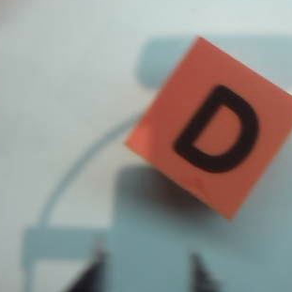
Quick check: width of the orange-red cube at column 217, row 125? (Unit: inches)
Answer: About 1.9 inches.
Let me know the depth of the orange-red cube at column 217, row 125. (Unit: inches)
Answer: About 6.3 inches.
